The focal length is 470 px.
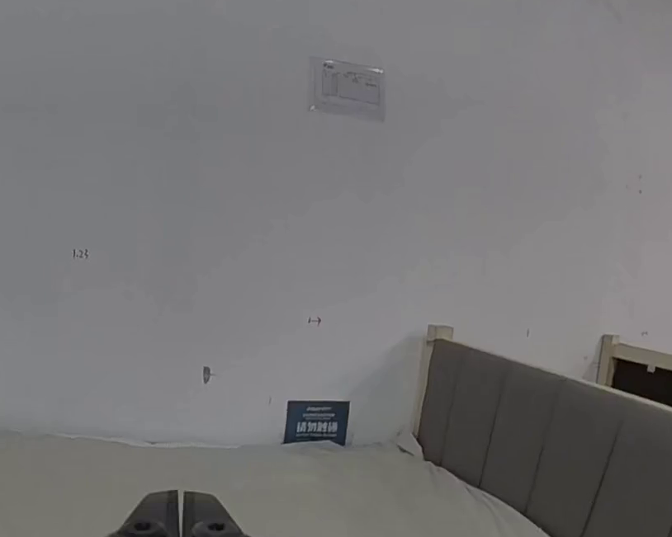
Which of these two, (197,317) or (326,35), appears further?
(326,35)

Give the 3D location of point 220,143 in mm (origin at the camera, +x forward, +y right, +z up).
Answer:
(1145, -281, 323)

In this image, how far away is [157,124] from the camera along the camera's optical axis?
3.567 feet

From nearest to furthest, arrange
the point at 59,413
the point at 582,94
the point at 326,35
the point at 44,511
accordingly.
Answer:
1. the point at 44,511
2. the point at 59,413
3. the point at 326,35
4. the point at 582,94

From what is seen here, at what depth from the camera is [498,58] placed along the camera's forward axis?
4.809 ft

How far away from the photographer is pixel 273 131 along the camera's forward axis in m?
1.194

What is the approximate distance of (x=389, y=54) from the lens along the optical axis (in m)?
1.319

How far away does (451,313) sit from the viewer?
4.537ft

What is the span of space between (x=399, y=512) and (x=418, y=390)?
0.463 meters

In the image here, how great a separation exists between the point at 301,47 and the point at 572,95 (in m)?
1.051

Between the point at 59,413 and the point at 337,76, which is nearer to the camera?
the point at 59,413

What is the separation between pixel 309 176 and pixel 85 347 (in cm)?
72.8

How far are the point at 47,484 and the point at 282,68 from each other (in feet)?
3.794

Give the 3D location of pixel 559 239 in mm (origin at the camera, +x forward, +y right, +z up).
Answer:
(1543, 780, 103)

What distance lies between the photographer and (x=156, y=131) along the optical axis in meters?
1.087

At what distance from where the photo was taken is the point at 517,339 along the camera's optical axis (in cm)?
147.8

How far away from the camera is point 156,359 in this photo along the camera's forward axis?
42.77 inches

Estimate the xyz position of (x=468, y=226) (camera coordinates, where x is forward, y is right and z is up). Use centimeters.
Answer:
(140.4, 40.4, 12.6)

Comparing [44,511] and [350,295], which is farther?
[350,295]

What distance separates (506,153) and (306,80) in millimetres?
682

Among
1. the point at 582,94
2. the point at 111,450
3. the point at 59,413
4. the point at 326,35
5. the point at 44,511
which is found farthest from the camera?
the point at 582,94

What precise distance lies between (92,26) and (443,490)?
1415mm

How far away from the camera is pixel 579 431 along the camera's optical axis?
2.361ft
